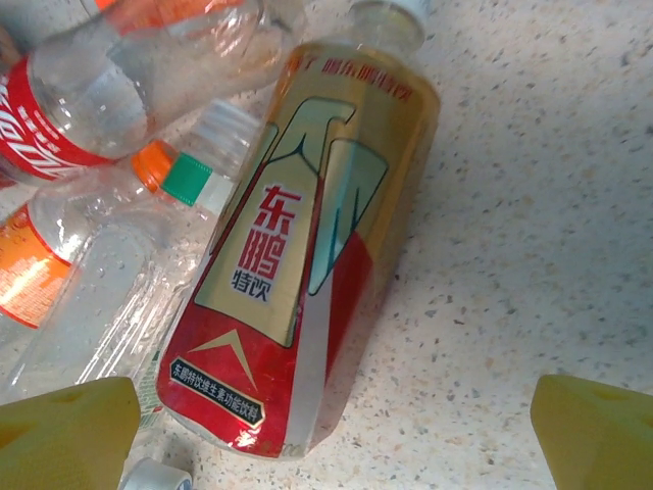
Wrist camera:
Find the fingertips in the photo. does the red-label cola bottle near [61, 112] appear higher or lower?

higher

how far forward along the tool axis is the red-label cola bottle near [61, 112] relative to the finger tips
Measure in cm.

12.4 centimeters

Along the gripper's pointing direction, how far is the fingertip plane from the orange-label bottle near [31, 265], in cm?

9.9 centimeters

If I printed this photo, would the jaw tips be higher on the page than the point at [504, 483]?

yes

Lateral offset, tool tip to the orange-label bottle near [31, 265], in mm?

left: 145 millimeters

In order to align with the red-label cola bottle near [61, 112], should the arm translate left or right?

left

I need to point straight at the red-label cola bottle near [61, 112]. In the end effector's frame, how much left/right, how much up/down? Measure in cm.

left: 12.6 centimeters and up: 4.8 centimeters

